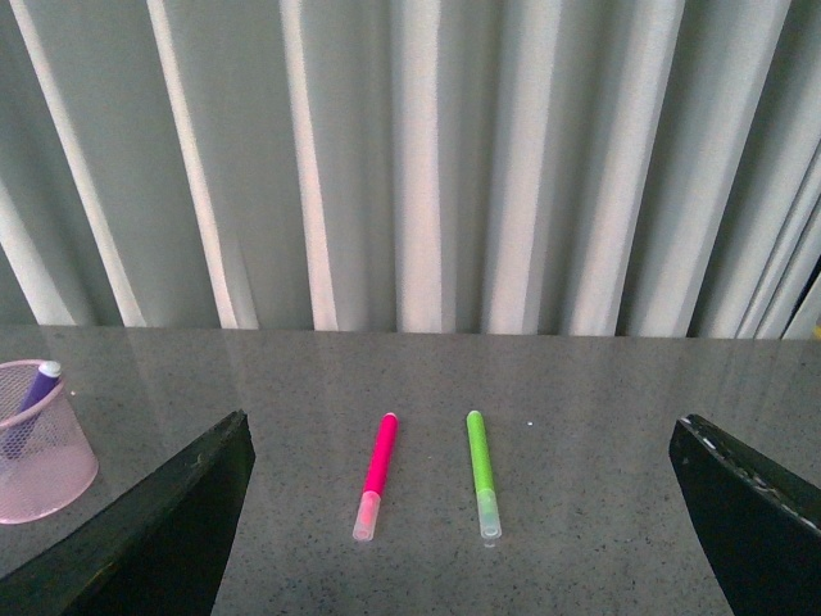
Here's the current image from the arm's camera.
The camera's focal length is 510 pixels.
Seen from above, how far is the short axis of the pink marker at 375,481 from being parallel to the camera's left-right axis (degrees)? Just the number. 7
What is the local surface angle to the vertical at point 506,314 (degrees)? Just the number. 4
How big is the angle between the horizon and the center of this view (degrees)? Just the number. 27
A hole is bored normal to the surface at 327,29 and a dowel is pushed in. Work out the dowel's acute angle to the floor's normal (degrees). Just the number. 87
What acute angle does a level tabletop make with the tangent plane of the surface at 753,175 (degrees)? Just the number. 89
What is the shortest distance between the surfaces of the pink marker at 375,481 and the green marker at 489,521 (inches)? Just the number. 2.7
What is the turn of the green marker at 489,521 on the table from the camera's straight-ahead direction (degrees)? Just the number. 1
